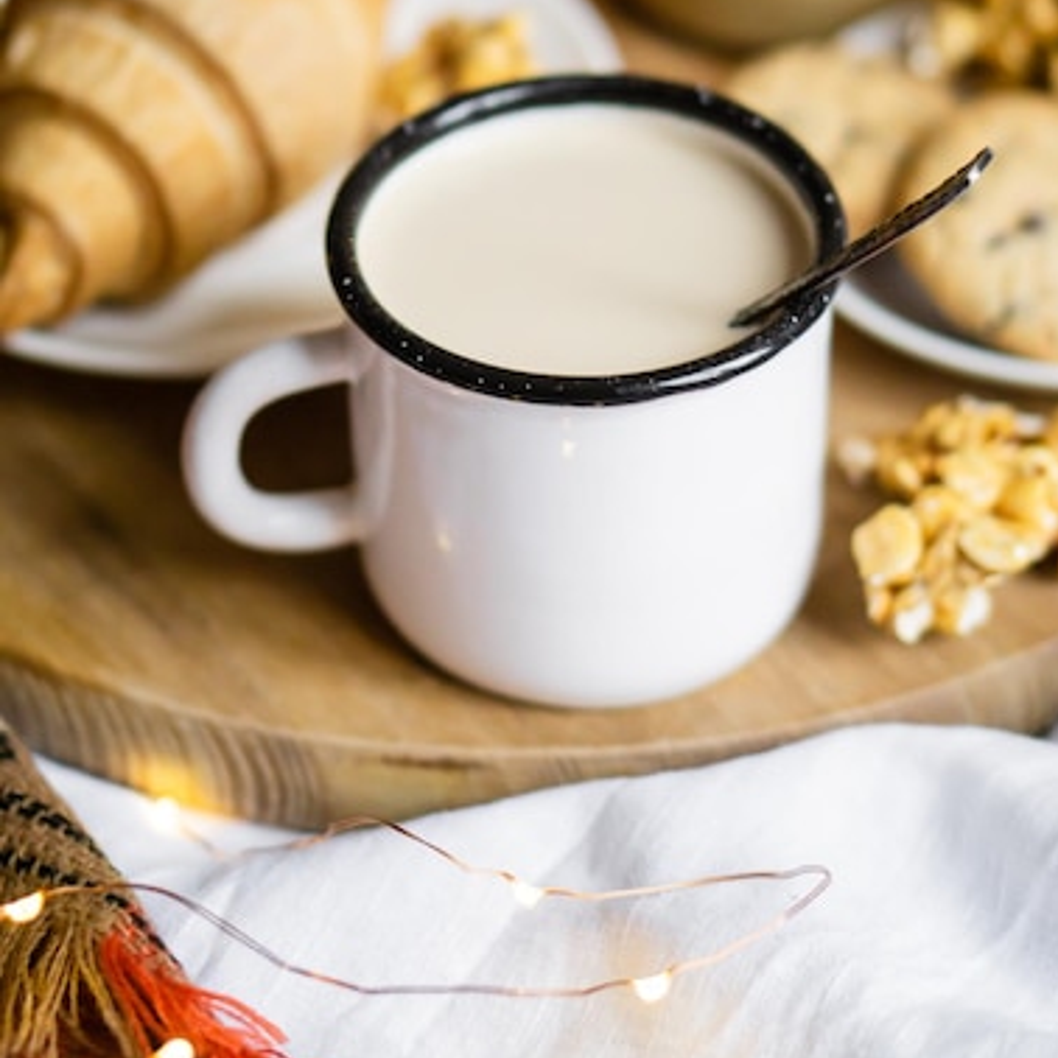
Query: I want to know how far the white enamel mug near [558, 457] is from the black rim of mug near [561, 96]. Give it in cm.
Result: 7.4 centimetres
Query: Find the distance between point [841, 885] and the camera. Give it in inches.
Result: 21.4 inches
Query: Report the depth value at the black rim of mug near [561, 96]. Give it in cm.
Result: 56.5 centimetres
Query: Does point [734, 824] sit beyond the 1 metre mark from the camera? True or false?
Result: false
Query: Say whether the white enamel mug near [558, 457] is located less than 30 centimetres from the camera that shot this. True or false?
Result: false
